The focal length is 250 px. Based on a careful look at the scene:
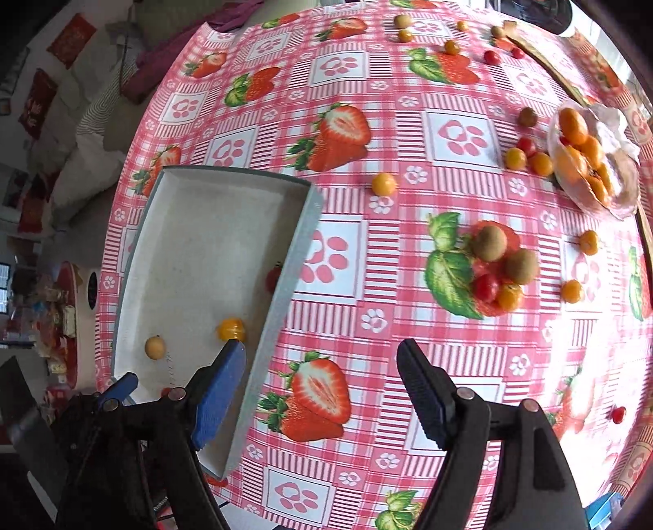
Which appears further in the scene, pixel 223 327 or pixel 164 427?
pixel 223 327

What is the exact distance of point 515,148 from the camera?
5.80 inches

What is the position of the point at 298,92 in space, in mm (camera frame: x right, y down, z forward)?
(-26, -224, 242)

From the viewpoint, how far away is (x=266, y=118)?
0.25m

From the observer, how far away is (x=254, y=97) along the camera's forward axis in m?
0.26

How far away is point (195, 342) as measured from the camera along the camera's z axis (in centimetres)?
23.2

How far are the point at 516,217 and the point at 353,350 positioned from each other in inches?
7.06

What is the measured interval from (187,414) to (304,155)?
232 millimetres

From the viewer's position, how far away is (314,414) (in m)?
0.19

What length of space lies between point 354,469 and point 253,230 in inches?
9.45

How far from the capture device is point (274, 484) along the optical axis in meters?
0.20

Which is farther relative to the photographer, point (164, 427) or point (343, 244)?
point (343, 244)

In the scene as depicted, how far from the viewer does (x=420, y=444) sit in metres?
0.16

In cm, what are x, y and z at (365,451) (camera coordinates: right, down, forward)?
(3.9, 14.9, 17.6)

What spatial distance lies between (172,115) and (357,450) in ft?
1.68

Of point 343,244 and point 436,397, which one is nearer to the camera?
point 436,397

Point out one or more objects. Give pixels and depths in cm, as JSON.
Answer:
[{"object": "tray wall", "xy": [286, 294], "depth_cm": 19.1}]

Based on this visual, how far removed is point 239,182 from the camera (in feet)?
0.75
